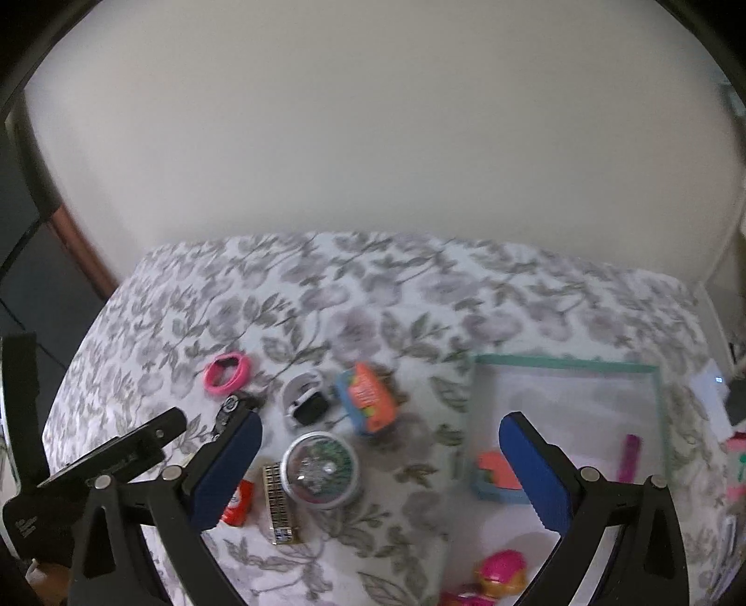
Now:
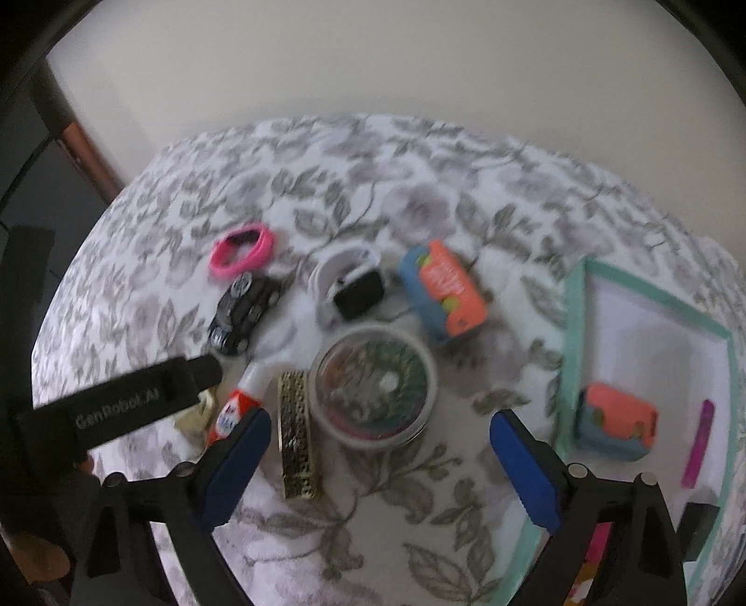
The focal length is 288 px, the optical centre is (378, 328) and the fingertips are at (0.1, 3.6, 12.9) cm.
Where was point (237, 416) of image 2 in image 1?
[238, 493]
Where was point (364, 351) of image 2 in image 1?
[313, 449]
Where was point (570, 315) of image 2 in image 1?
[469, 401]
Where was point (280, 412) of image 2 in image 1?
[267, 488]
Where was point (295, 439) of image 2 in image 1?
[278, 506]
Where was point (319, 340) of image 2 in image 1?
[288, 440]
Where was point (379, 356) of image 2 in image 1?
[323, 451]
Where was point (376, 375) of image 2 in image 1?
[322, 463]
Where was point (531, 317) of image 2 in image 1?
[438, 407]
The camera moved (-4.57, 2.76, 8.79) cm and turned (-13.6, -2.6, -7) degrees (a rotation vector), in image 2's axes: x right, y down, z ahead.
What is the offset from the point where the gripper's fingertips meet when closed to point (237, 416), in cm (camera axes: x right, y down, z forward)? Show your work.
Same point in image 1: (238, 493)
Lens distortion: too large to triangulate
Depth ~ 16.0 cm
Right of the camera ~ -8.9 cm
Down from the camera ~ 5.6 cm
Offset = (right, down, depth) - fingertips = (-8.9, 5.6, 16.0) - (0.1, 3.6, 12.9) = (-9.0, 2.0, 3.1) cm
Between the fingers? no
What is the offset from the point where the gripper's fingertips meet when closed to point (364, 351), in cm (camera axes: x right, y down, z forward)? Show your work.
Same point in image 1: (313, 449)
Lens distortion: too large to triangulate
Depth ~ 15.7 cm
Right of the camera = (x - centre x) * depth / focal length = (364 - 378) * 15.7 / 288 = -0.8 cm
Down from the camera = (y - centre y) * depth / focal length = (351 - 328) * 15.7 / 288 = 1.3 cm
Offset = (right, down, depth) - fingertips = (-0.8, 1.3, 15.7) - (0.1, 3.6, 12.9) = (-0.9, -2.3, 2.8) cm
Between the fingers? no
